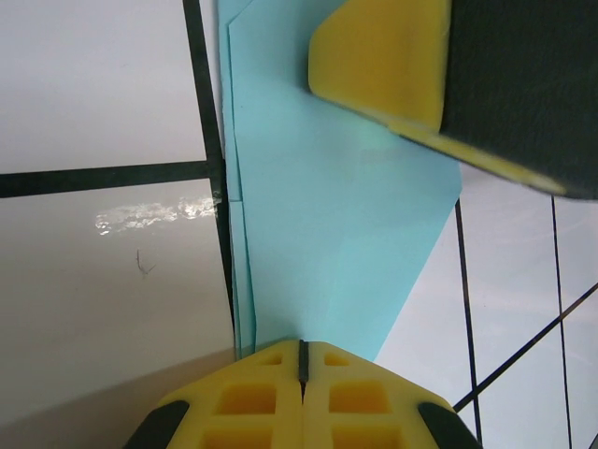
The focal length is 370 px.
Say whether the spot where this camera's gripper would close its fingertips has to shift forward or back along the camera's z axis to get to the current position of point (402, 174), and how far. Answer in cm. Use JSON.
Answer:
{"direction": "forward", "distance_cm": 3.1}

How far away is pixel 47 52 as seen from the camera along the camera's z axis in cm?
6.5

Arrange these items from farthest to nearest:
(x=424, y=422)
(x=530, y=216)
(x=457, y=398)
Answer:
(x=530, y=216)
(x=457, y=398)
(x=424, y=422)

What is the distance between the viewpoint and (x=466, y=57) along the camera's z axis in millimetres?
62

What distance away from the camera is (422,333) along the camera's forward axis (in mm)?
131

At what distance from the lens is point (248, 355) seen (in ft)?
0.292

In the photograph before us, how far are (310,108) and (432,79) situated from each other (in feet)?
0.138

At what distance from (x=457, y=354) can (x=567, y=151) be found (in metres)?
0.107

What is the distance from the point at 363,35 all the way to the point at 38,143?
0.212 ft

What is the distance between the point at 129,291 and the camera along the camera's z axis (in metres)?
0.073

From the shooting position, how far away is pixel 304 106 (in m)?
0.099

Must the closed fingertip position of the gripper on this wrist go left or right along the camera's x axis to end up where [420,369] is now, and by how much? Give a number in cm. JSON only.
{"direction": "right", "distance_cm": 4.2}

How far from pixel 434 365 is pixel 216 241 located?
9.9cm

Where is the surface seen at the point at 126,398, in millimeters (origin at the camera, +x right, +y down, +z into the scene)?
(-34, 34, 73)

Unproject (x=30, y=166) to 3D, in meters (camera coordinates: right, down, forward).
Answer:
(-0.046, -0.010, 0.063)

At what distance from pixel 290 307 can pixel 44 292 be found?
0.178 ft

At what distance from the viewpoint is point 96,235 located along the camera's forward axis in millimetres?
70

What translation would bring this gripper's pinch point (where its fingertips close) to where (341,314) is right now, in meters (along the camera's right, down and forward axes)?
(0.011, -0.009, 0.014)

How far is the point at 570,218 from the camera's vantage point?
0.728ft

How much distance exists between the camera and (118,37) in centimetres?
7.2

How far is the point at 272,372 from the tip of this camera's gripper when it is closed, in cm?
2.1

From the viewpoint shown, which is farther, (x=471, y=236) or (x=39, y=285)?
(x=471, y=236)

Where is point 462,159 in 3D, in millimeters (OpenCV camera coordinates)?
(50, -20, 110)

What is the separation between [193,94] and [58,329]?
0.054 m

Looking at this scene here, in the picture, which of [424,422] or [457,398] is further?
[457,398]

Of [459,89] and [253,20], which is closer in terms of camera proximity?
[459,89]

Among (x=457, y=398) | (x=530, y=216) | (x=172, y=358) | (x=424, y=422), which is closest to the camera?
(x=424, y=422)
